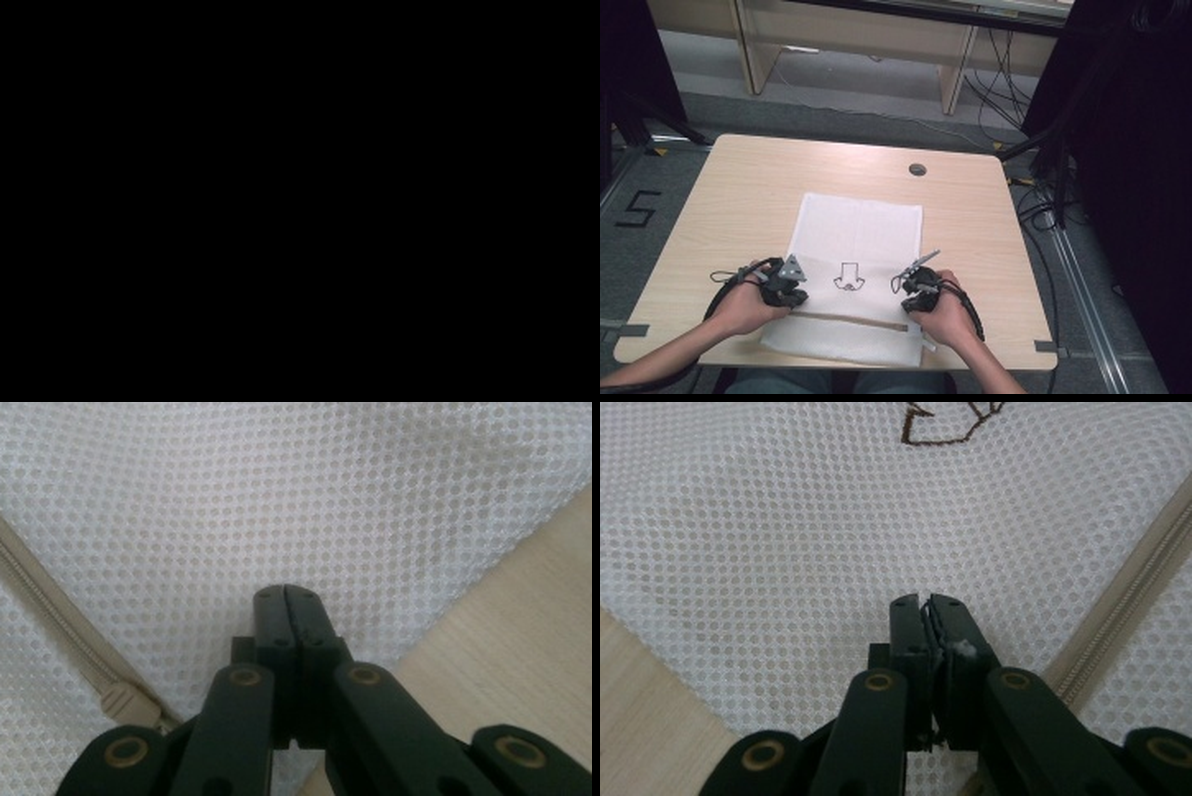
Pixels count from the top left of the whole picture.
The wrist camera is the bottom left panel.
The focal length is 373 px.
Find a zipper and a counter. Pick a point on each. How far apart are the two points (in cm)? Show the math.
Zipper: at (19, 587), depth: about 10.4 cm
Counter: at (536, 642), depth: about 11.0 cm
Offset in the image plane: about 15.1 cm
Depth offset = 11.0 - 10.4 = 0.6 cm
Straight-line distance = sqrt(offset in the image plane^2 + depth offset^2) = sqrt(15.1^2 + 0.6^2) = 15.1 cm
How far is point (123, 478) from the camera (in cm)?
11.5
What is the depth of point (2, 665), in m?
0.102
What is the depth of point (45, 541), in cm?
10.4
